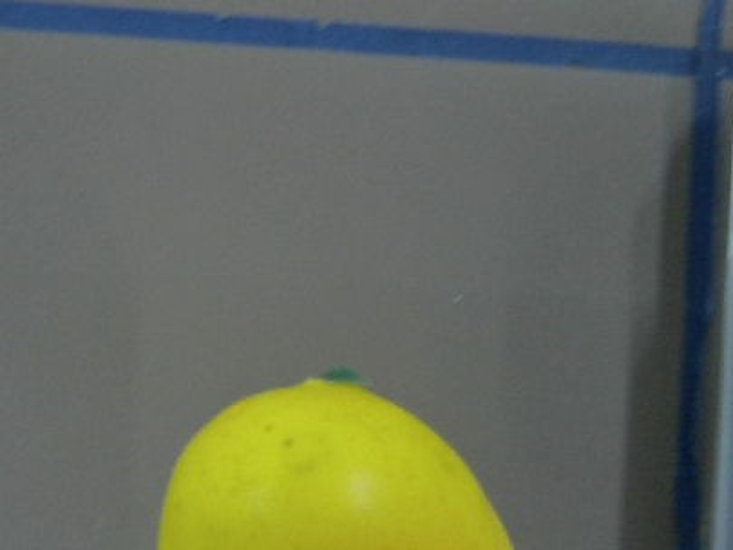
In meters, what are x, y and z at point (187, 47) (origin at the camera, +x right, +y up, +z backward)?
(-0.059, 0.075, -0.275)

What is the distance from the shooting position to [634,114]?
0.297 m

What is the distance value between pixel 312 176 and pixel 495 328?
79 millimetres

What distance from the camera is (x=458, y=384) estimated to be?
28.3cm

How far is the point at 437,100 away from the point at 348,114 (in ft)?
0.100

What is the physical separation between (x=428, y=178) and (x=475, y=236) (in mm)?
25

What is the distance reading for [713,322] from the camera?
0.296 metres

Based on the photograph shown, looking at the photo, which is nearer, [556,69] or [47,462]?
[47,462]

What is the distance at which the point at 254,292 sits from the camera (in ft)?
0.900

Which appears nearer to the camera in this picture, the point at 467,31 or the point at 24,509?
the point at 24,509

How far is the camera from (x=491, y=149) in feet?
0.948

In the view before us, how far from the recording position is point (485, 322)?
28.5cm

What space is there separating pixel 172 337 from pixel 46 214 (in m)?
0.057

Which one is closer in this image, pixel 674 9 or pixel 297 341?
pixel 297 341

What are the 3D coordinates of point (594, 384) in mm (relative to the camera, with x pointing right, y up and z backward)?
(76, -37, -289)

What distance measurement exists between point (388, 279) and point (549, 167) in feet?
0.219

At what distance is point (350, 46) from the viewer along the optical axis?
283 millimetres

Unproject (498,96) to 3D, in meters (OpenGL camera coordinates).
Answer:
(0.044, 0.060, -0.290)

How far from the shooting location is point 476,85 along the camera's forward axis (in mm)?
289

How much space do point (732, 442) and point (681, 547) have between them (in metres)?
0.043

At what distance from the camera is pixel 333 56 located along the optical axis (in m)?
0.282
